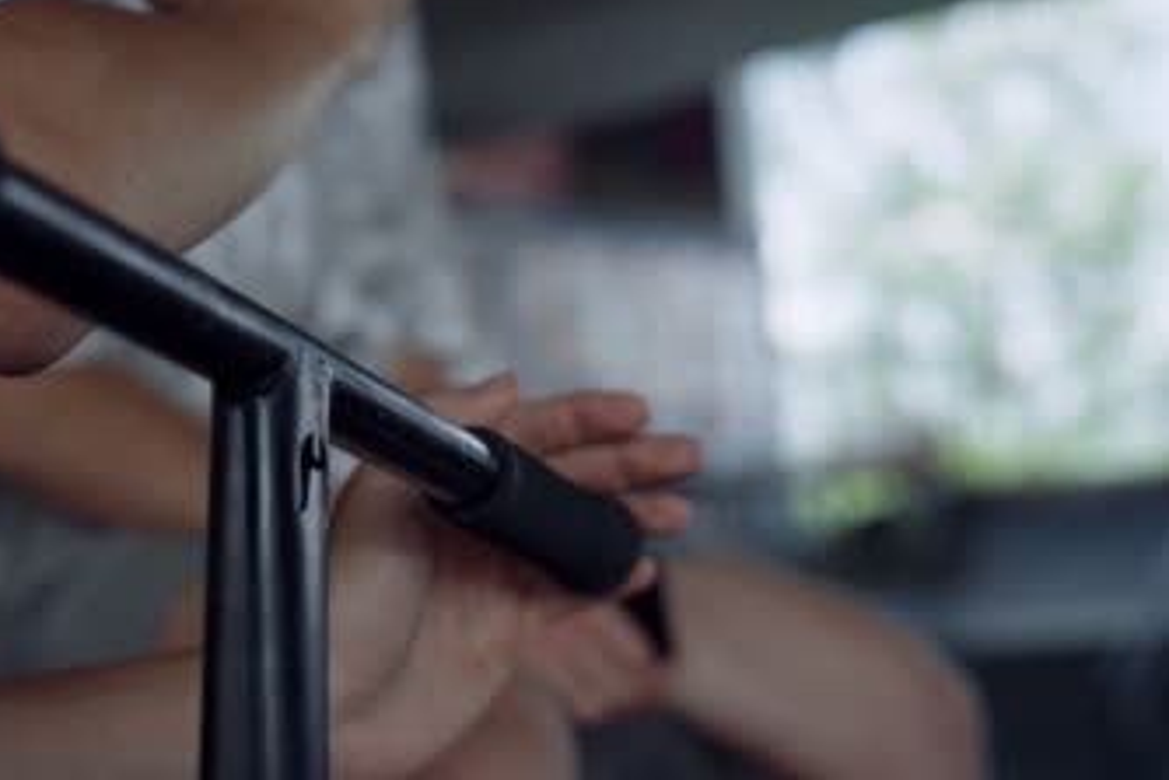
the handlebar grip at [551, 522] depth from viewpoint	110 centimetres
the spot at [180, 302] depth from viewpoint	85 centimetres
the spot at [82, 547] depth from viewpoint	144 centimetres
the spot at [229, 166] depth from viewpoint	111 centimetres
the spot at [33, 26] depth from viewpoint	107 centimetres
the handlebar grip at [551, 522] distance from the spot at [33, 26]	32 centimetres
